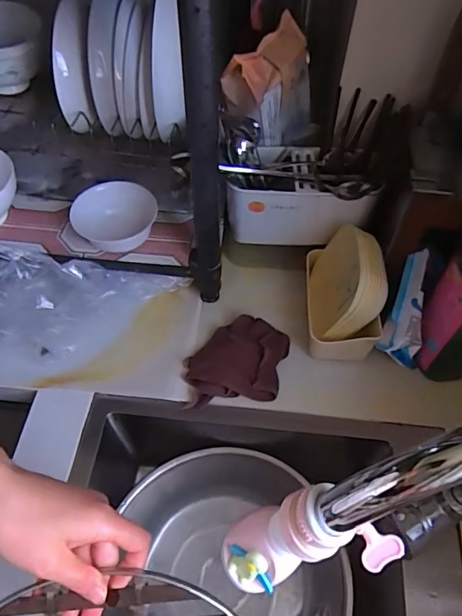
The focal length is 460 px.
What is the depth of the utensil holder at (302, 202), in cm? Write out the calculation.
Opposite edges: (226, 190), (379, 191)
Actual size ≈ 21.2 cm
Apparent size = √((379 - 226)² + (191 - 190)²) = 153 px
Distance = focal length · actual size / apparent size = 460 · 21.2 / 153 = 63.7 cm
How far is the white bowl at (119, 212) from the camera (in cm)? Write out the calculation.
Opposite edges: (68, 214), (157, 214)
Actual size ≈ 11.8 cm
Apparent size = 157 - 68 = 89 px
Distance = focal length · actual size / apparent size = 460 · 11.8 / 89 = 61.0 cm
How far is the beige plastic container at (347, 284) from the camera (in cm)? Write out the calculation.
Opposite edges: (347, 225), (347, 360)
Actual size ≈ 18.0 cm
Apparent size = 360 - 225 = 135 px
Distance = focal length · actual size / apparent size = 460 · 18.0 / 135 = 61.3 cm
